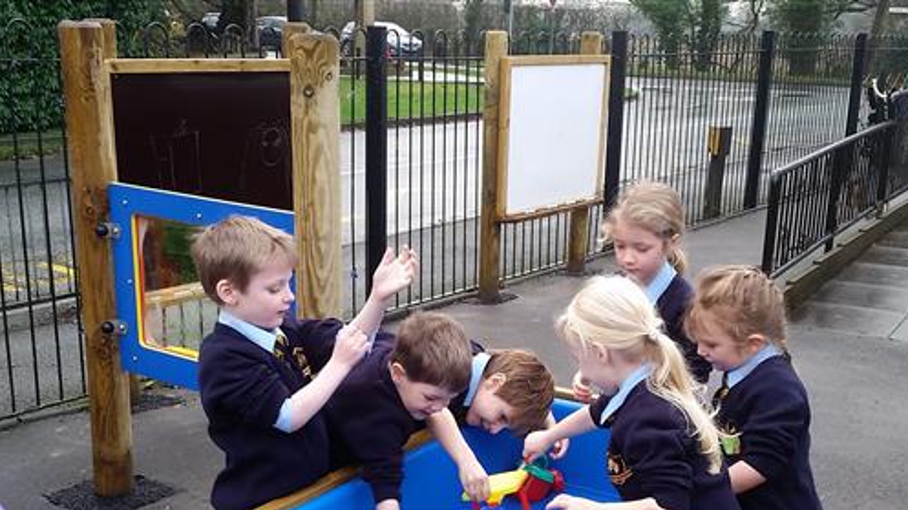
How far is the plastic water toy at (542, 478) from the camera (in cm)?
417.2
